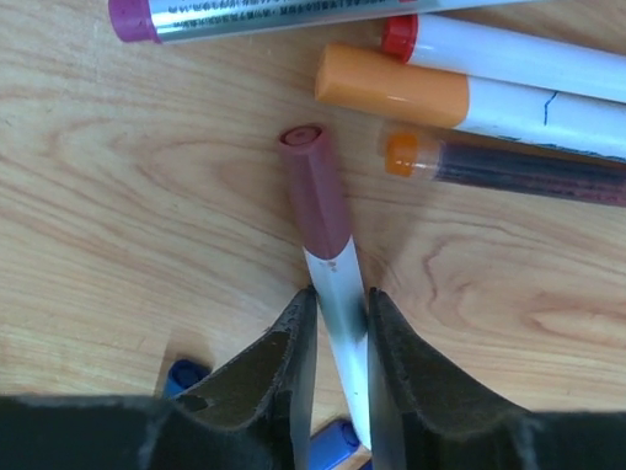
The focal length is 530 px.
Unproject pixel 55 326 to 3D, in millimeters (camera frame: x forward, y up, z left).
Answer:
(153, -26, 72)

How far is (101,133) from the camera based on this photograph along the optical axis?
119mm

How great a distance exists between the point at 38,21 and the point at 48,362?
10.0 centimetres

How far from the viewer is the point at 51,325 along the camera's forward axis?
152 millimetres

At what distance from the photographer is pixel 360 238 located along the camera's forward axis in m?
0.14

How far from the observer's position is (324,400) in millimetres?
180

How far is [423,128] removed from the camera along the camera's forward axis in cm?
12.1

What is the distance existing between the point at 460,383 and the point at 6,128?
4.17 inches

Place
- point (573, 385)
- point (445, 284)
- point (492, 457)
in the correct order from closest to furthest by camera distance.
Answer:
point (492, 457) < point (445, 284) < point (573, 385)

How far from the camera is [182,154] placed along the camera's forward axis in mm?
123

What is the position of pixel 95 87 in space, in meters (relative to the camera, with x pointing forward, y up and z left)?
(0.113, 0.030, 0.045)

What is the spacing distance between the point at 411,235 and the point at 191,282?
0.198 ft

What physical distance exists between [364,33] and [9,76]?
7.2 cm

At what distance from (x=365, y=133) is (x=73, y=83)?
6.2cm

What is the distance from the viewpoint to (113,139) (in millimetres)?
120

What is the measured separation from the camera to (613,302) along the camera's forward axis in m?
0.16

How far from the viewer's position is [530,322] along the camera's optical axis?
0.16 meters

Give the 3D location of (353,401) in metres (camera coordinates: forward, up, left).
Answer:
(0.168, -0.053, -0.013)

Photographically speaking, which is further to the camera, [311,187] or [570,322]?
[570,322]

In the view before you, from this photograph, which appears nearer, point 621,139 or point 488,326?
point 621,139

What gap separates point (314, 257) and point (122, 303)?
0.06 m

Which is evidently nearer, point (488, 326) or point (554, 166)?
point (554, 166)

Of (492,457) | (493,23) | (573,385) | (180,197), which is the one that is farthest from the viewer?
(573,385)
